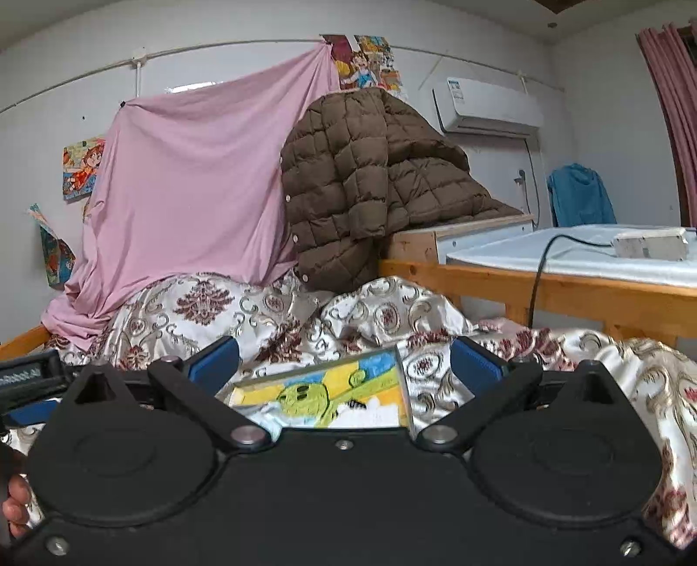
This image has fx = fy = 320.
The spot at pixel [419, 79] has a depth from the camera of 61.8 inches.
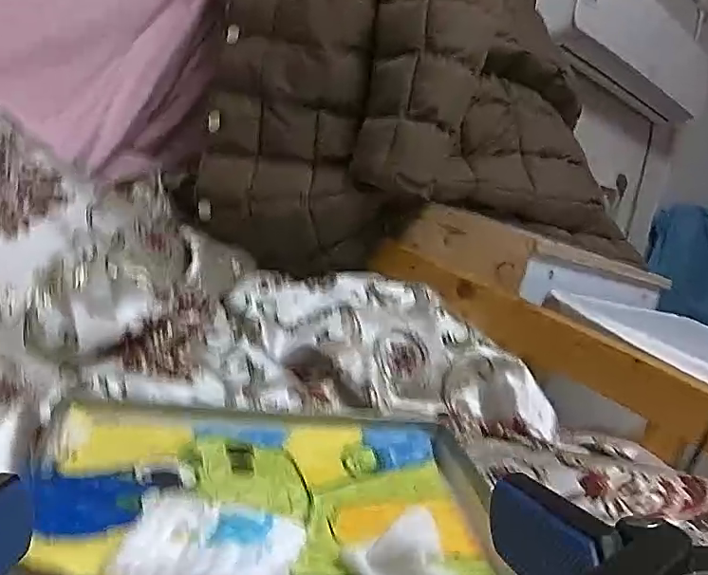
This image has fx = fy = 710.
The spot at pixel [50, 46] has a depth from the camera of 41.2 inches.
